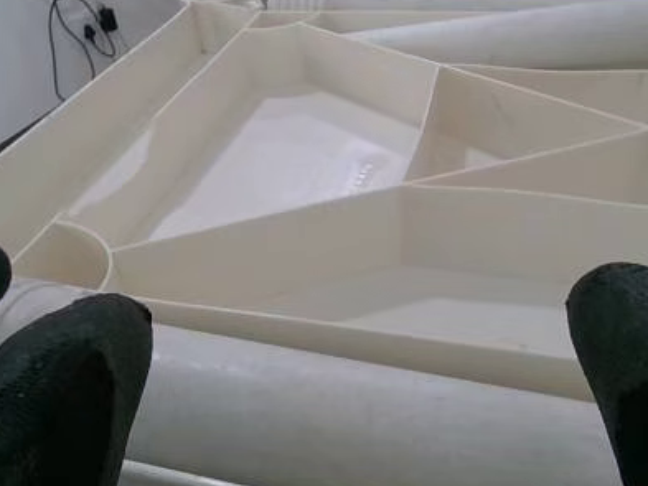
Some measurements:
Between the spot at (134, 183) and the spot at (492, 374), the more distant from the lens is the spot at (134, 183).
Comparing the spot at (15, 205) with the spot at (292, 261), the nearer to the camera is the spot at (292, 261).
The distance between the lens and the spot at (413, 50) is 13 inches.
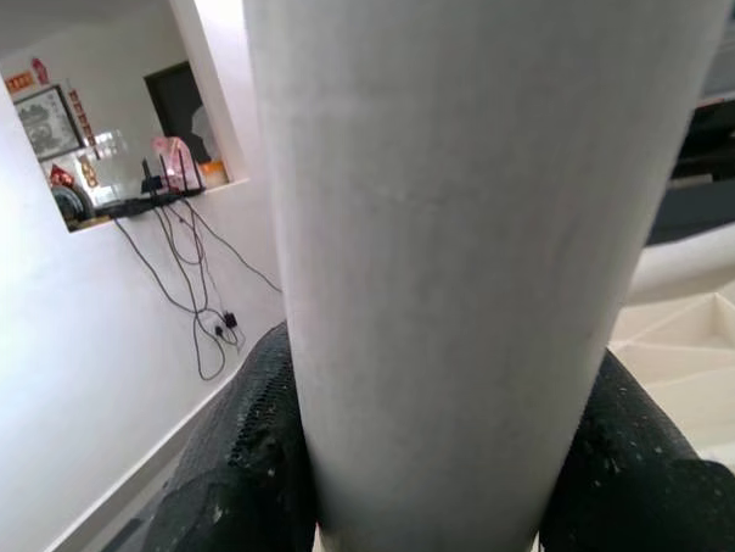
Between the spot at (699, 379) and the spot at (478, 178), the more distant from the lens is the spot at (699, 379).
Comparing the spot at (424, 49) with the spot at (320, 500), the nearer to the camera is the spot at (424, 49).
The distance between the lens and the spot at (731, 385) is 12 inches.
